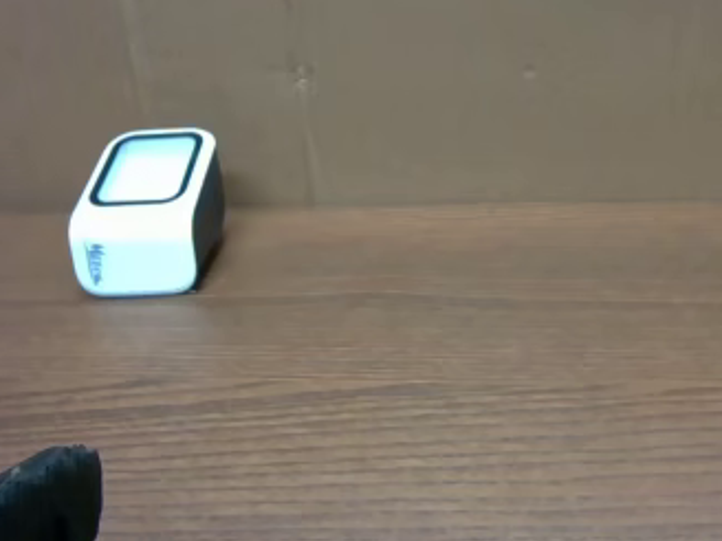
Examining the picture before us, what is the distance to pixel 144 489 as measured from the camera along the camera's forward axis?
36.7cm

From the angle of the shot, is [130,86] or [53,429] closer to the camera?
[53,429]

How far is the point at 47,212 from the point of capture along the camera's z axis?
2.330 ft

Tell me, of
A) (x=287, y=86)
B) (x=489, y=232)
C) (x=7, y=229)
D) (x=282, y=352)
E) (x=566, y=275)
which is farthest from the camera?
(x=7, y=229)

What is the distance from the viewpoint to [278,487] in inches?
14.03

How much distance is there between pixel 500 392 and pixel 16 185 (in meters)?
0.544

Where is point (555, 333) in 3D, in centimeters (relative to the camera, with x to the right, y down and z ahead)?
(12.3, 3.9, 44.3)

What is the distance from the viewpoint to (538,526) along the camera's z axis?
314 millimetres

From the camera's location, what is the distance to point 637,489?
0.325 meters

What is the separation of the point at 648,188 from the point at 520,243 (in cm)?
13.7

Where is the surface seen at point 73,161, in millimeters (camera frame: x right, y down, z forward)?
(-267, -103, 695)

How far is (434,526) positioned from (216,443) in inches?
5.08

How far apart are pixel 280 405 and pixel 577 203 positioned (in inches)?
13.12

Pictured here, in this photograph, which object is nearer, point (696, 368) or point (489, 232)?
point (696, 368)

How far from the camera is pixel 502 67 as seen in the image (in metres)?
0.569

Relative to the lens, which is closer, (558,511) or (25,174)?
(558,511)

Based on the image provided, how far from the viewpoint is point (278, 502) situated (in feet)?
1.141

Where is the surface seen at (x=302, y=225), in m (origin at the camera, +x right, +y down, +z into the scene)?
(-0.048, -0.040, 0.626)

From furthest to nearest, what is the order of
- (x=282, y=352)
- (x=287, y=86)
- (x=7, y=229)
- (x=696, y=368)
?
(x=7, y=229) → (x=287, y=86) → (x=282, y=352) → (x=696, y=368)

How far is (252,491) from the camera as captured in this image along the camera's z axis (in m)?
0.356

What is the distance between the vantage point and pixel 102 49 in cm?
63.4

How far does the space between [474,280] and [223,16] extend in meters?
0.307

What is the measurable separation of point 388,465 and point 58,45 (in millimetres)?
492
